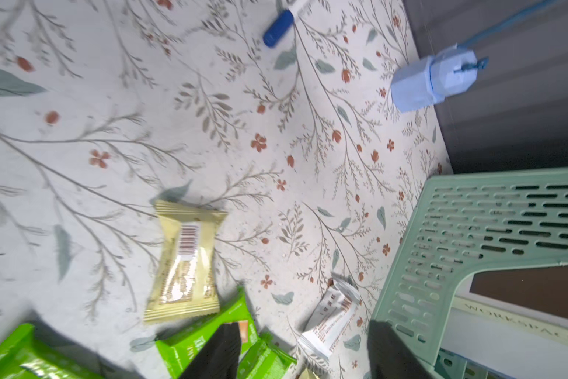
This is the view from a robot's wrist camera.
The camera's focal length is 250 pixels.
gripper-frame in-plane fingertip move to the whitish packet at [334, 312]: 3.8 cm to the right, 14.6 cm down
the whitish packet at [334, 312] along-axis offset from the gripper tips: 12.9 cm
